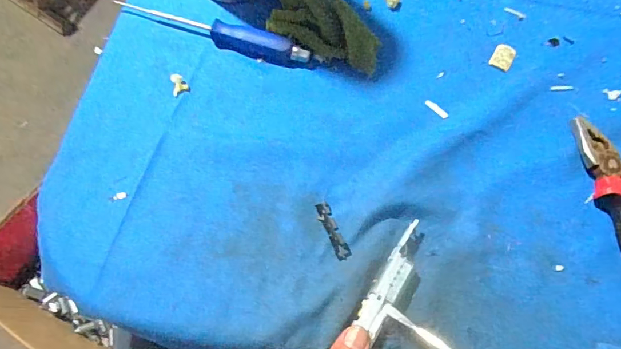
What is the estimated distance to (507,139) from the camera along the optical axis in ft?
1.166

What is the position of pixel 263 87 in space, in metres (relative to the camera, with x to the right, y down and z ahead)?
(-0.042, -0.076, 0.378)

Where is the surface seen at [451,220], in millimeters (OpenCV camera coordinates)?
(109, 36, 328)

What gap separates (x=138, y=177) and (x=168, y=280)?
0.088 metres

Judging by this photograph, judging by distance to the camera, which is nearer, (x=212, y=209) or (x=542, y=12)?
(x=212, y=209)

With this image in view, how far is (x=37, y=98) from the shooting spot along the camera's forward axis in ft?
3.707

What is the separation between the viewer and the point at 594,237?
32.4 cm

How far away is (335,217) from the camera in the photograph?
32.9 cm

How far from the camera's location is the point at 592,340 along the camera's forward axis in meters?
0.297

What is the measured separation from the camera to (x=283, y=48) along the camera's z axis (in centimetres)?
37.2

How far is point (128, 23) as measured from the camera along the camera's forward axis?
1.304 ft

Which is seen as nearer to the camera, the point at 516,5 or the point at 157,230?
the point at 157,230

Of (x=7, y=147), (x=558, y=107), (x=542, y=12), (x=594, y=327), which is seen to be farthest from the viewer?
(x=7, y=147)

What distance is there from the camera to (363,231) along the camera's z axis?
323 mm

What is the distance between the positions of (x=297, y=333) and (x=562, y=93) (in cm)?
30.2

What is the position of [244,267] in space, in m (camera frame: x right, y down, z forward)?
(-0.049, 0.070, 0.317)

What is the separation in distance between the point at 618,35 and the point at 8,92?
50.35 inches

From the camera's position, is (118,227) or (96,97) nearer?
(118,227)

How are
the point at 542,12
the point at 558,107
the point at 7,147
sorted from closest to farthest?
1. the point at 558,107
2. the point at 542,12
3. the point at 7,147

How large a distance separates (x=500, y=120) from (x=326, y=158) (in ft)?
0.498

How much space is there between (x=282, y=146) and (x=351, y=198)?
0.072 meters

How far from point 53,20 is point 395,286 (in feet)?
4.229

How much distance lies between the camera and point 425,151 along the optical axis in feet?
1.144
